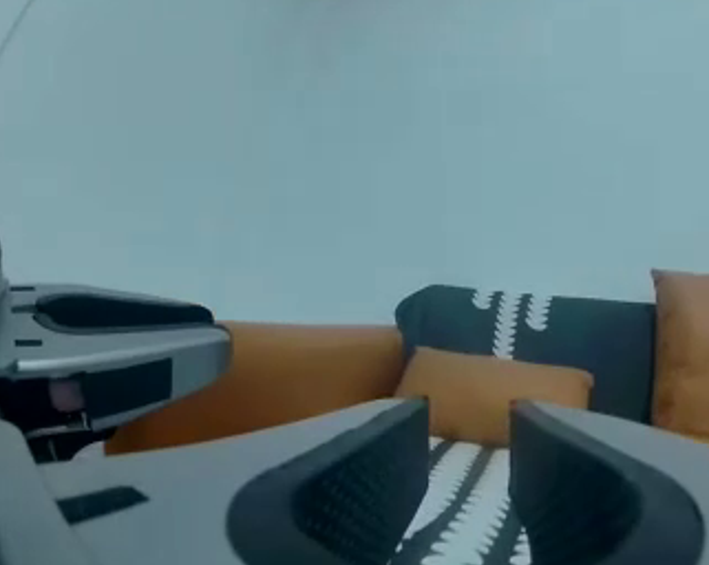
depth excess of point (345, 27) over the backrest at (440, 327) - 48.7 centimetres
which nearer point (442, 250) vs point (334, 391) - point (334, 391)
point (473, 182) depth value - 82.4 centimetres
spatial distance point (473, 182) to the backrest at (440, 327) - 40.1 centimetres
deeper object, point (623, 144) vs point (668, 404) - point (623, 144)
point (502, 281) depth - 75.5 centimetres
true distance point (502, 281) to point (442, 250) - 18.1 centimetres
